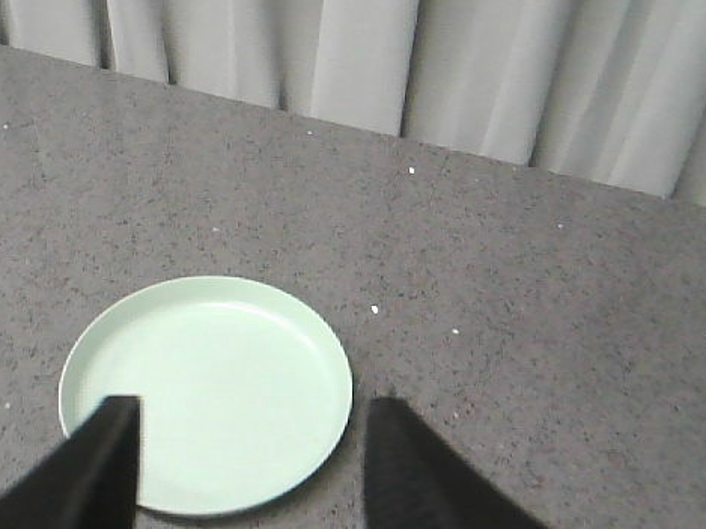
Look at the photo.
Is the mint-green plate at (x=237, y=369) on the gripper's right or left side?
left
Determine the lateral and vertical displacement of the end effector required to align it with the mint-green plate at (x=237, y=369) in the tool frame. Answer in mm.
left by 11, then down by 178
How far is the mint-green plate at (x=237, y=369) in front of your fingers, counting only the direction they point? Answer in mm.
336
